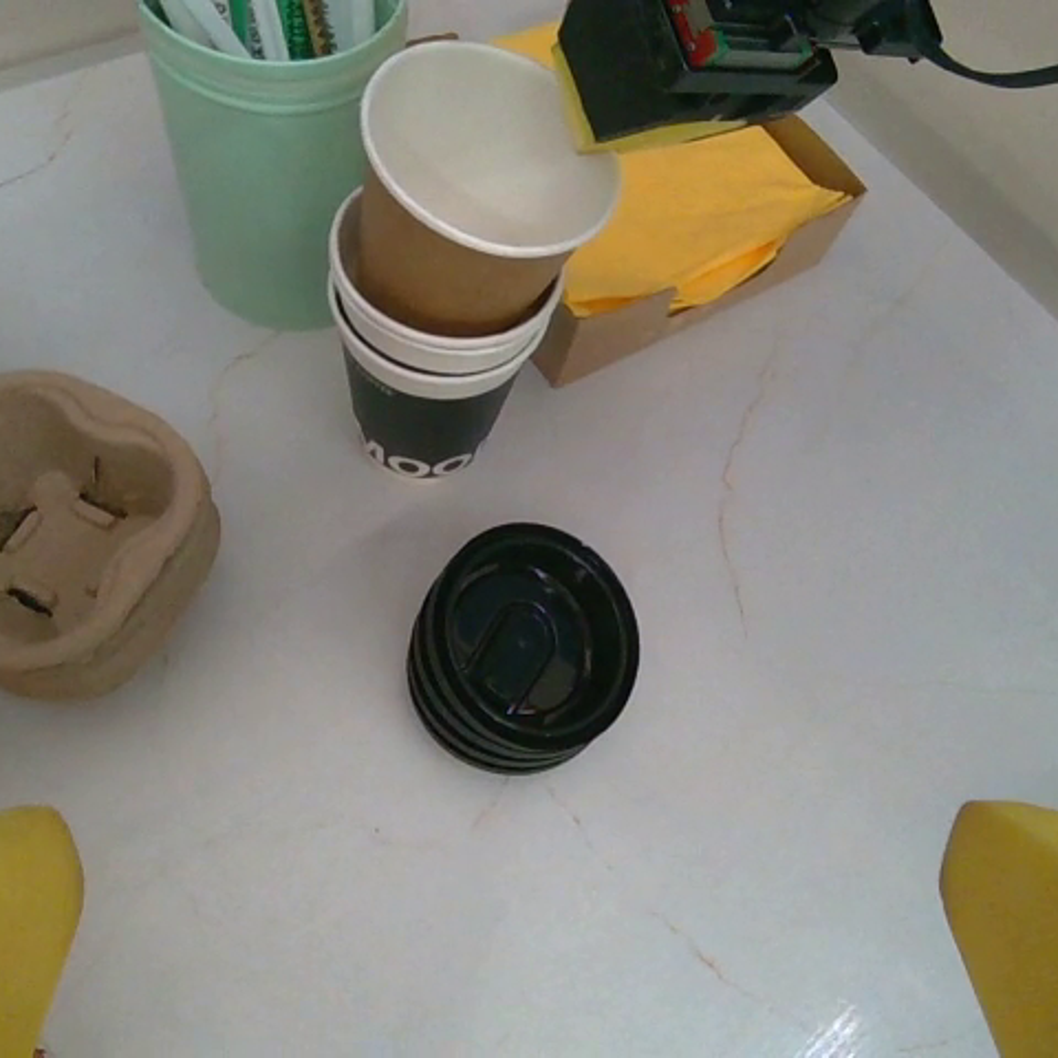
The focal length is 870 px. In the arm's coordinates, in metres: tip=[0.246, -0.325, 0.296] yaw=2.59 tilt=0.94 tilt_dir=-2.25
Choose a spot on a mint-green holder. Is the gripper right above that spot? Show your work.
Mint-green holder: at (270, 155)
Spot straight below the gripper: (388, 945)
Error right in the image ≈ -0.069 m
Error up in the image ≈ 0.288 m
Image right, in the arm's axes = (cos(yaw), sin(yaw)) = (cos(2.59), sin(2.59)) = (-0.852, 0.524)
Image up, in the arm's axes = (-sin(yaw), cos(yaw)) = (-0.524, -0.852)
Move = error right * image right + error up * image up = -0.069 * (-0.852, 0.524) + 0.288 * (-0.524, -0.852) = (-0.092, -0.282) m
New position = tip + move = (0.246, -0.325) + (-0.092, -0.282) = (0.154, -0.607) m
Length of the move = sqrt((-0.092)^2 + (-0.282)^2) = 0.297 m
Lined up (within 0.02 m)? 0.297 >= 0.02, so no
